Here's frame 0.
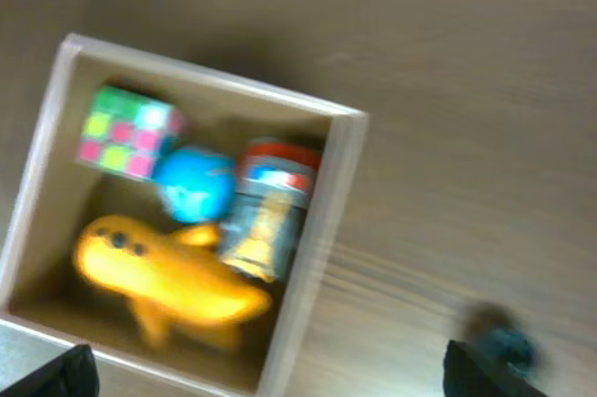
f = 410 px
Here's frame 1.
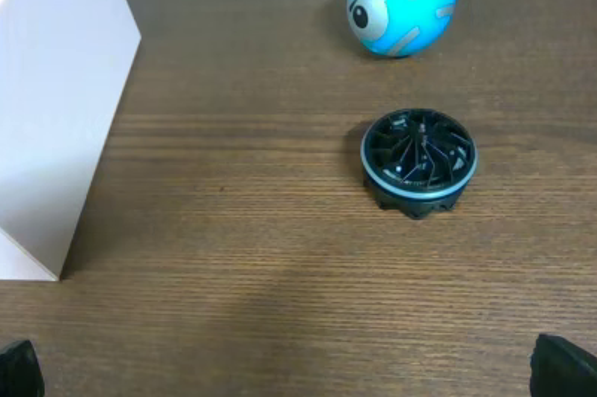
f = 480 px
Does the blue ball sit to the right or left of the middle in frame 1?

right

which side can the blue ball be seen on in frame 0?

left

